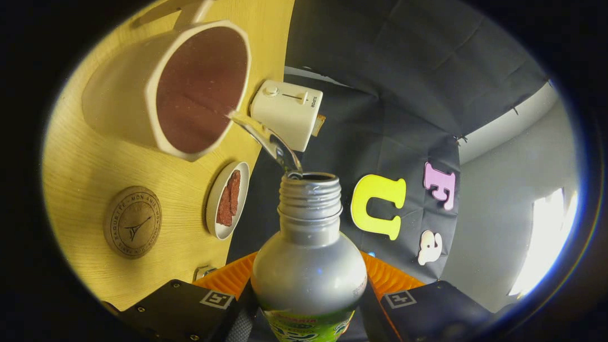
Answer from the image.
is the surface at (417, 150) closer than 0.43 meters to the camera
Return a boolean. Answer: False
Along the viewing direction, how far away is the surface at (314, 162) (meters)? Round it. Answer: 0.76 meters
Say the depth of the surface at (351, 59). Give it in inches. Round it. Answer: 30 inches
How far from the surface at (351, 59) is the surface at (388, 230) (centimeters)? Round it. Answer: 99 centimeters
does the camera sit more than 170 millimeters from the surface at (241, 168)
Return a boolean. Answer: True
